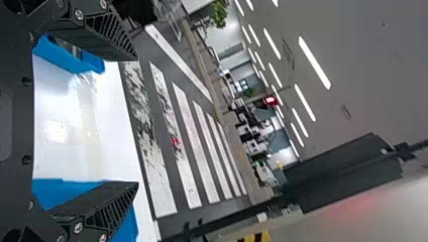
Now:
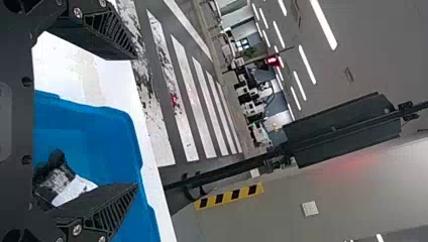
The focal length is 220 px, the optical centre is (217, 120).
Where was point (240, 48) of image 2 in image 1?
[239, 89]
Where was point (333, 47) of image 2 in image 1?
[327, 87]
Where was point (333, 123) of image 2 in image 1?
[334, 165]
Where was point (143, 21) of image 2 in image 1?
[146, 72]
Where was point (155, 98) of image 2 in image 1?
[157, 144]
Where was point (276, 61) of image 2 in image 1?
[274, 100]
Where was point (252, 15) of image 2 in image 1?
[249, 58]
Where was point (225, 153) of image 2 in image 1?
[229, 196]
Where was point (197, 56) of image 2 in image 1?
[197, 100]
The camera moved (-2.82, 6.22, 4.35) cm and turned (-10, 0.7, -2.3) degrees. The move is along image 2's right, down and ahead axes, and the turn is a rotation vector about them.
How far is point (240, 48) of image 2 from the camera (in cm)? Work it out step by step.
Same point in image 1: (239, 89)
Lens distortion: small
With the camera's turn undone = (239, 89) rotated by (10, -0.7, 2.3) degrees = (239, 49)
Disparity in x = 239 - 240 = -1 px, too small to triangulate
Depth ≈ 793.0 cm
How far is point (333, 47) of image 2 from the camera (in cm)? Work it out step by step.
Same point in image 1: (327, 87)
Lens distortion: small
With the camera's turn undone = (327, 87) rotated by (10, -0.7, 2.3) degrees = (330, 51)
Disparity in y = 51 - 47 = 4 px, too small to triangulate
Depth ≈ 410.6 cm
